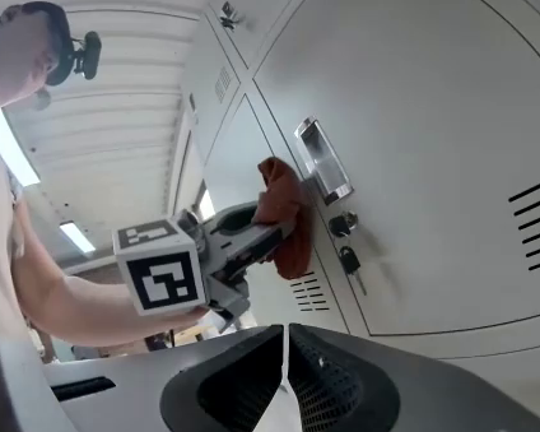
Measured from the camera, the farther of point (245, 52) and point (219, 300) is point (245, 52).
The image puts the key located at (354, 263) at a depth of 16.7 centimetres.
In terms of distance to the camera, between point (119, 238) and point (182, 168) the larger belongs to point (182, 168).
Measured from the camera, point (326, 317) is 24.3 centimetres away.
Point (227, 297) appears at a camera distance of 18.2 centimetres.
